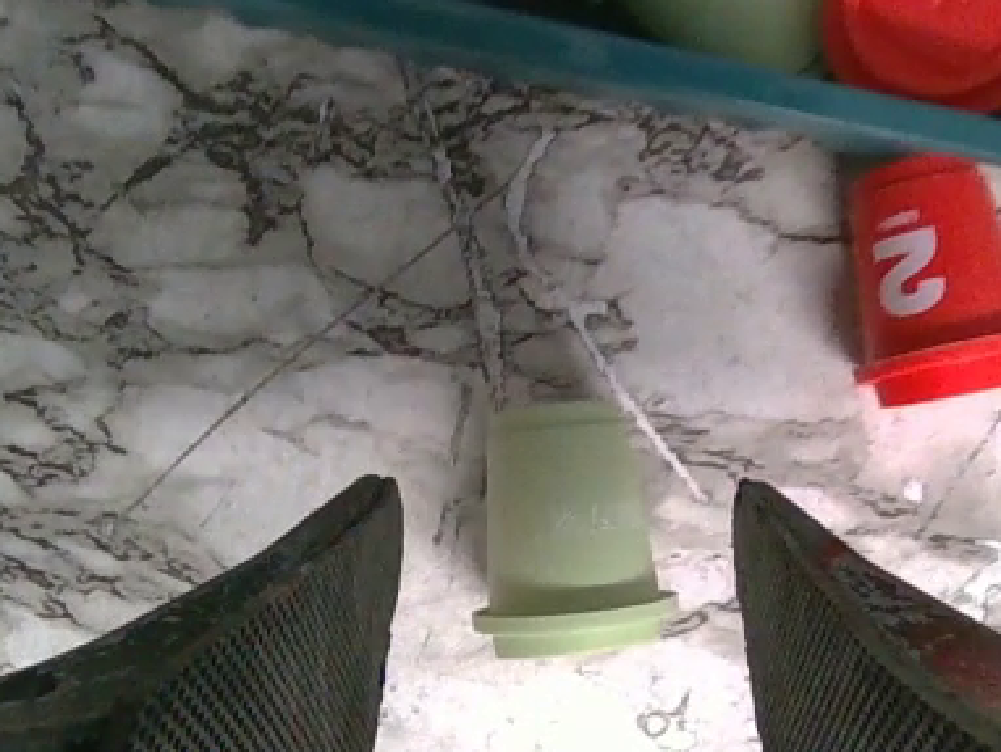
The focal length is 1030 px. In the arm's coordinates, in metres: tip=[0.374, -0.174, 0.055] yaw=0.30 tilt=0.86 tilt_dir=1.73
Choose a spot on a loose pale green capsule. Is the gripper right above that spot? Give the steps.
Loose pale green capsule: at (572, 556)
Where the gripper would land: (519, 482)
Gap right in the picture ≈ 0.008 m
Gap up in the picture ≈ -0.012 m
Picture right, in the arm's axes = (cos(yaw), sin(yaw)) = (cos(0.30), sin(0.30)) = (0.955, 0.296)
Picture up, in the arm's axes = (-sin(yaw), cos(yaw)) = (-0.296, 0.955)
Move = gap right * picture right + gap up * picture up = 0.008 * (0.955, 0.296) + (-0.012) * (-0.296, 0.955) = (0.011, -0.009) m
Target = tip + move = (0.374, -0.174) + (0.011, -0.009) = (0.385, -0.183) m
Length of the move = sqrt(0.011^2 + (-0.009)^2) = 0.014 m
Lined up (within 0.02 m)? 0.014 < 0.02, so yes
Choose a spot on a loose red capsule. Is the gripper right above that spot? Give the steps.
Loose red capsule: at (939, 281)
Where the gripper would land: (519, 482)
Gap right in the picture ≈ 0.074 m
Gap up in the picture ≈ 0.034 m
Picture right, in the arm's axes = (cos(yaw), sin(yaw)) = (cos(0.30), sin(0.30)) = (0.955, 0.296)
Picture up, in the arm's axes = (-sin(yaw), cos(yaw)) = (-0.296, 0.955)
Move = gap right * picture right + gap up * picture up = 0.074 * (0.955, 0.296) + 0.034 * (-0.296, 0.955) = (0.061, 0.054) m
Target = tip + move = (0.374, -0.174) + (0.061, 0.054) = (0.435, -0.120) m
Length of the move = sqrt(0.061^2 + 0.054^2) = 0.081 m
Lined up (within 0.02 m)? 0.081 >= 0.02, so no
